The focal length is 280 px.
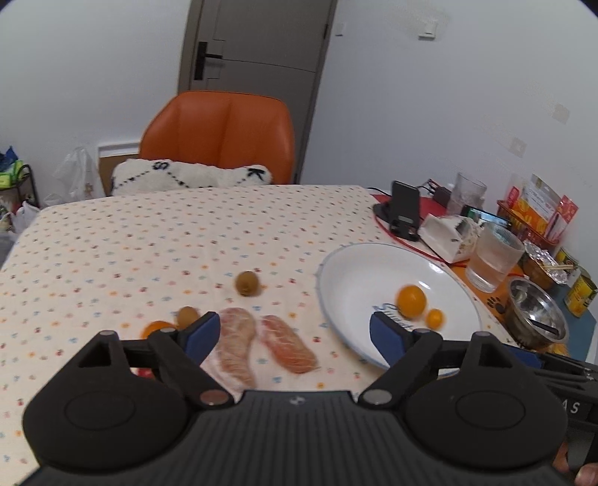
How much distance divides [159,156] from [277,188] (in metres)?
0.432

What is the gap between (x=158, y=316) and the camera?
0.258 meters

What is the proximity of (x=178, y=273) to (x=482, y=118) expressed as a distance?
100.6 cm

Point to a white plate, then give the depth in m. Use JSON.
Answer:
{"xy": [347, 269], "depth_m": 0.340}

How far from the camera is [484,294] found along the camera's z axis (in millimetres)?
396

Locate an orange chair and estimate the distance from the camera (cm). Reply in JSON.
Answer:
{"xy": [220, 134], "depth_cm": 77.9}

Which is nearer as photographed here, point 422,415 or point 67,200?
point 422,415

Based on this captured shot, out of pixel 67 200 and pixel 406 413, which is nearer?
pixel 406 413

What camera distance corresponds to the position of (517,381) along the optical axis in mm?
52

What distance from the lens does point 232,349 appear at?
9.09 inches

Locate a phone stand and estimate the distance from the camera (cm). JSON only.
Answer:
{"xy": [404, 209], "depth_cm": 50.1}

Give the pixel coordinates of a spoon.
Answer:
(544,326)

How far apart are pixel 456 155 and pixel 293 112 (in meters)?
1.156

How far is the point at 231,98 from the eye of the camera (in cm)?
76.5

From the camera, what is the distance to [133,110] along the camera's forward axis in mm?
1256

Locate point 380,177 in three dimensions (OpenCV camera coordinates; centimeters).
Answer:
(39.8, -34.6, 125.9)

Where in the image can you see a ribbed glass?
(493, 258)

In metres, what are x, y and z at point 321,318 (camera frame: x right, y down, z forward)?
(0.028, 0.075, 0.300)

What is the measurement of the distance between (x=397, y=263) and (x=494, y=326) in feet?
0.593

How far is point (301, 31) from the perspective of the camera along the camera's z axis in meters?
1.337

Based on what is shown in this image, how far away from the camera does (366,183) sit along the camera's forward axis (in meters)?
1.360

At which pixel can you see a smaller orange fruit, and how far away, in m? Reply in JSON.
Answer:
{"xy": [435, 317], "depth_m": 0.293}

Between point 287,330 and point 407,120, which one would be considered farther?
point 407,120
